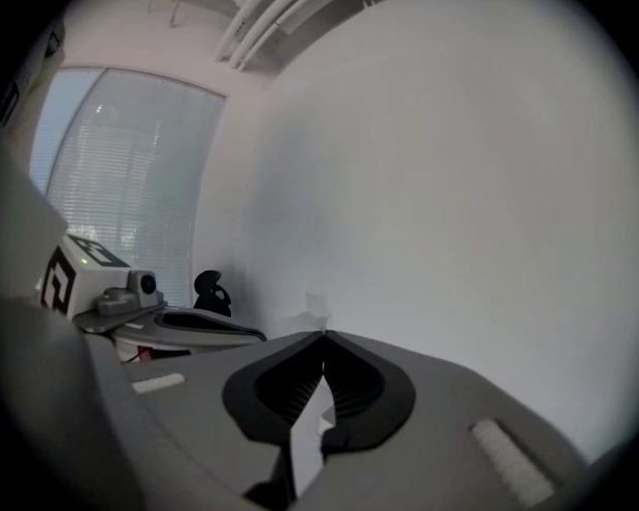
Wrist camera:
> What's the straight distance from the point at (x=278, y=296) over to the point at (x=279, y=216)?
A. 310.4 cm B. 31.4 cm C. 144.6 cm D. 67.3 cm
B.
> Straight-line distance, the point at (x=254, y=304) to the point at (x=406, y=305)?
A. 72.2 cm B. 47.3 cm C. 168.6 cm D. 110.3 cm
A.
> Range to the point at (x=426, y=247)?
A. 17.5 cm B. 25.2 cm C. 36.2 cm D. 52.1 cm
B.
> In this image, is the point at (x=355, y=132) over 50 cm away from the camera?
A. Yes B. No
B.
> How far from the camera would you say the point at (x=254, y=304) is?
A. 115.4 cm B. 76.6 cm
B.
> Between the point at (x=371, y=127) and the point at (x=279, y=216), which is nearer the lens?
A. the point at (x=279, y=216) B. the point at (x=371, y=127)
B.
